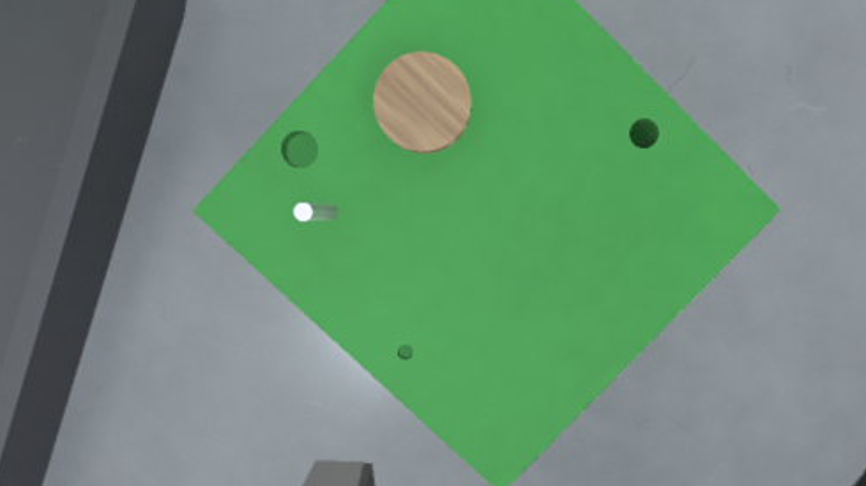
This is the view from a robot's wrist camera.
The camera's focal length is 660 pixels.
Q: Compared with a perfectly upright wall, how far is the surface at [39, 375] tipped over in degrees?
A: 0
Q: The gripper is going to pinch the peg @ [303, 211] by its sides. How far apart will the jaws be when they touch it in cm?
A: 0.4
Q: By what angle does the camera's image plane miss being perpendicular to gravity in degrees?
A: 4
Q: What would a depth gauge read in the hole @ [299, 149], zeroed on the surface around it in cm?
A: 0.6
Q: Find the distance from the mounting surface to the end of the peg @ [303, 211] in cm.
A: 3.2
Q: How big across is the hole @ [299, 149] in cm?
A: 1.1
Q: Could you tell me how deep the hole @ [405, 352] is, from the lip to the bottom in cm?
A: 0.3
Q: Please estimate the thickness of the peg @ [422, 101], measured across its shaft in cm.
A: 2.6
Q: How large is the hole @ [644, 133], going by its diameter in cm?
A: 0.9
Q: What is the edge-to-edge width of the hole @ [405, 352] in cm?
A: 0.5
